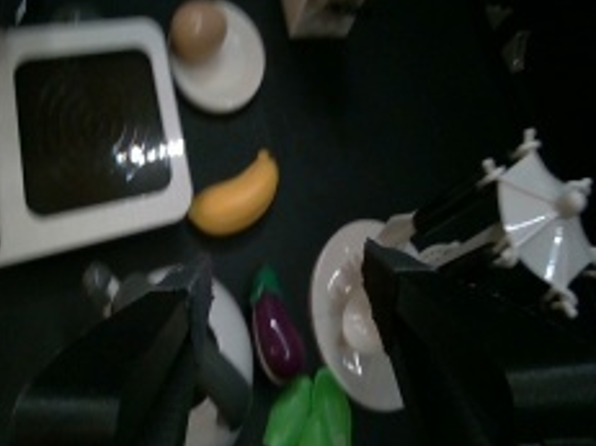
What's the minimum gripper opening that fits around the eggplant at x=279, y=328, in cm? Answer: The width of the eggplant at x=279, y=328 is 3.3cm.
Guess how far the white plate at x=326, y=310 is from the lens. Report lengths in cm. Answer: The range from the camera to the white plate at x=326, y=310 is 40.5cm.
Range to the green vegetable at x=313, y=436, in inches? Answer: In this image, the depth of the green vegetable at x=313, y=436 is roughly 14.4in.
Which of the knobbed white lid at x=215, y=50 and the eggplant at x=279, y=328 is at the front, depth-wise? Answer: The nearer to the camera, of the knobbed white lid at x=215, y=50 and the eggplant at x=279, y=328, is the eggplant.
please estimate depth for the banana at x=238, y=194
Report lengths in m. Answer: Relative to the camera, the banana at x=238, y=194 sits at a depth of 0.392m.
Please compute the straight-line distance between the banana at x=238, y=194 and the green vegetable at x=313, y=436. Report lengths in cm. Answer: Going straight from the banana at x=238, y=194 to the green vegetable at x=313, y=436 covers 18.1cm.
